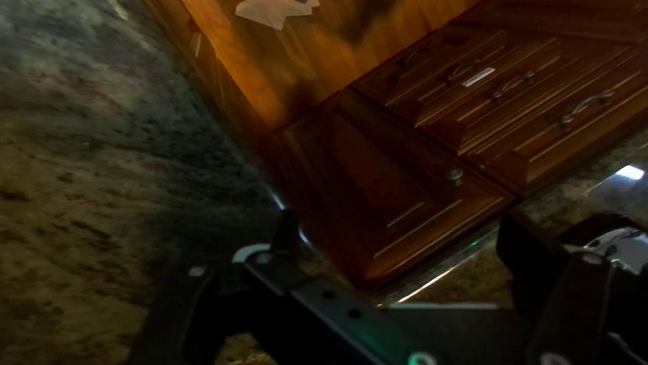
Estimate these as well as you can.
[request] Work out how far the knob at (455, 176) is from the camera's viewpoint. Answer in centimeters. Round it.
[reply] around 62 cm
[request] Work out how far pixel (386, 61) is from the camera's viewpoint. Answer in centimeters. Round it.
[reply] around 129 cm
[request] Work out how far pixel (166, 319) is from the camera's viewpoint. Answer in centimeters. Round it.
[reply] around 9 cm
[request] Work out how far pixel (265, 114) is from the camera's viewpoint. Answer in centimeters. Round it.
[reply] around 126 cm
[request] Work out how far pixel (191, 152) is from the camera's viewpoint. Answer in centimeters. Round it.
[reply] around 32 cm
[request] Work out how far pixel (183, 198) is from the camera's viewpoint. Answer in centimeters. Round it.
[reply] around 34 cm
